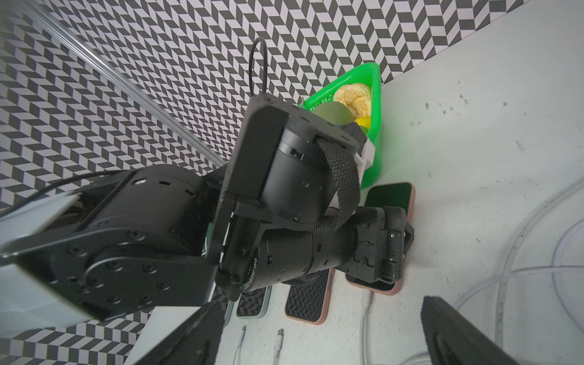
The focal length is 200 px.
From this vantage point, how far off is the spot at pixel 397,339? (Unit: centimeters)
Roughly 20.4 centimeters
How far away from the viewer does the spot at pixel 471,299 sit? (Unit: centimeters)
Roughly 18.8 centimeters
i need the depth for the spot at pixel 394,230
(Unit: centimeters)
Roughly 19.9 centimeters
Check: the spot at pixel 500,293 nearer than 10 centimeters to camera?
Nope
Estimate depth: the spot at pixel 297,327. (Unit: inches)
Roughly 10.9 inches
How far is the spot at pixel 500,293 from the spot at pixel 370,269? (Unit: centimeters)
Roughly 11.3 centimeters
